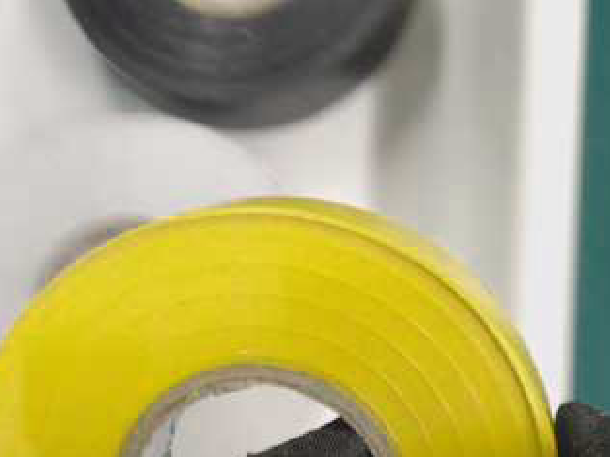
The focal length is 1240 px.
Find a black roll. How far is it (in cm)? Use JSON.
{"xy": [247, 67], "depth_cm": 23.4}
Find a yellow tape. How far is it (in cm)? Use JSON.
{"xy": [317, 290], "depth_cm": 13.1}
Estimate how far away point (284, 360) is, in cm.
13.3
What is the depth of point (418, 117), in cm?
24.8
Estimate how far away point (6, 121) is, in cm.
25.4
